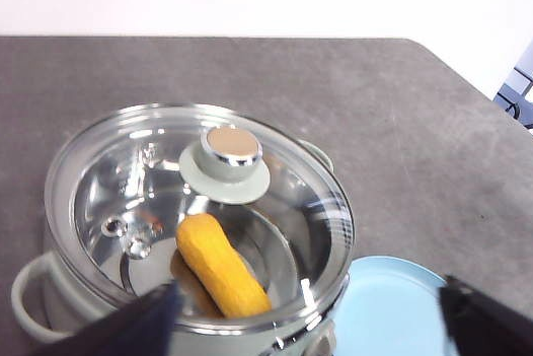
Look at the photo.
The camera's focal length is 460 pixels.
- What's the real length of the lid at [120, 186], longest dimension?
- 0.241 m.
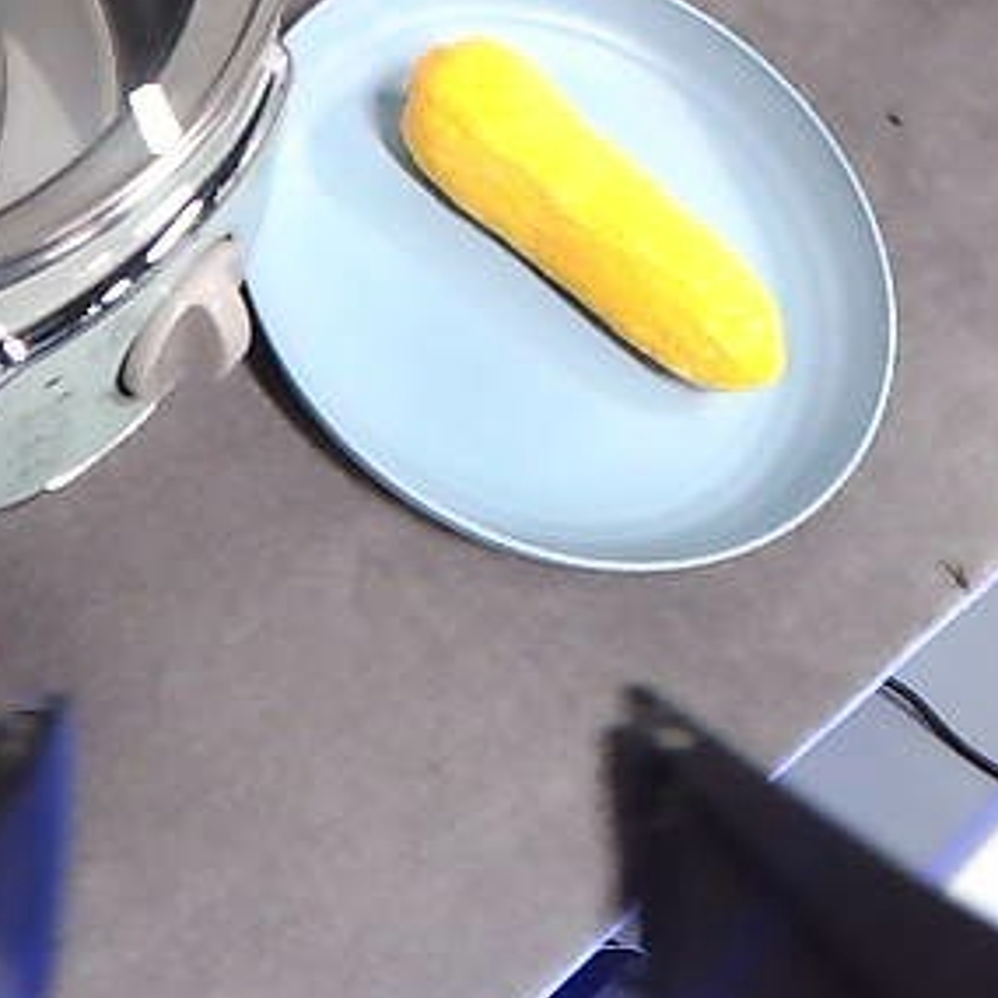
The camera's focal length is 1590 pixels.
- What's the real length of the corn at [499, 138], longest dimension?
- 0.133 m.
